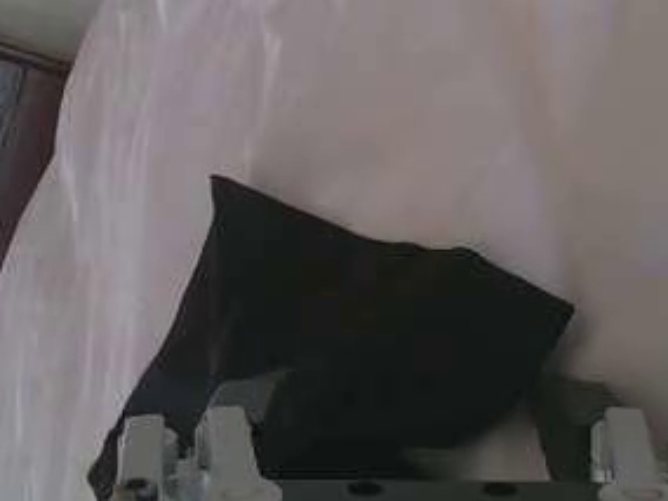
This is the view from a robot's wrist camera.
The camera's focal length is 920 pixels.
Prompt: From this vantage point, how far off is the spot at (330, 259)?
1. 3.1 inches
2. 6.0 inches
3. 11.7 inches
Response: 3. 11.7 inches

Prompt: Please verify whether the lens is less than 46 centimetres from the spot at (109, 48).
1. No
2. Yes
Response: 1. No

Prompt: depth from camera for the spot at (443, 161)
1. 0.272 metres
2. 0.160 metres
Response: 1. 0.272 metres

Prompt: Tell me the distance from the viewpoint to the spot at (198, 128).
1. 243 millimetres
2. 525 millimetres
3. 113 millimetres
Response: 2. 525 millimetres

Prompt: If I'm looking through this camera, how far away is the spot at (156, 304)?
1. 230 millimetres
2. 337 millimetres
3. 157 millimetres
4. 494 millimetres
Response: 4. 494 millimetres

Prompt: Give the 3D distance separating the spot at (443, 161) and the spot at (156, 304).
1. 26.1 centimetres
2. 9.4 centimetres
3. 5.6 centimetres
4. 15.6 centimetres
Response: 1. 26.1 centimetres

